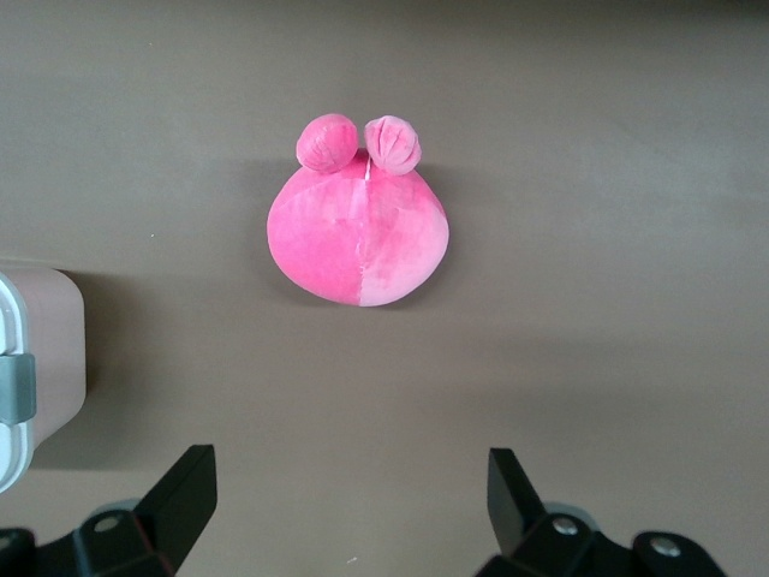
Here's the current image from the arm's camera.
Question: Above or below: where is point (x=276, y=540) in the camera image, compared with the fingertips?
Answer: below

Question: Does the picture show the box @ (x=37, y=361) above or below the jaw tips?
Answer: above

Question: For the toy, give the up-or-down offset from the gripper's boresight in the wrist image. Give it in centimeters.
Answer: up 8.5

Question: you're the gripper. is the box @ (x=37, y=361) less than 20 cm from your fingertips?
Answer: no

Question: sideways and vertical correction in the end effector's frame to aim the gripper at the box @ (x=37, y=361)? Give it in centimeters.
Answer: left 33.3 / down 4.4

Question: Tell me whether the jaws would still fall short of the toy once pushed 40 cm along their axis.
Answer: no

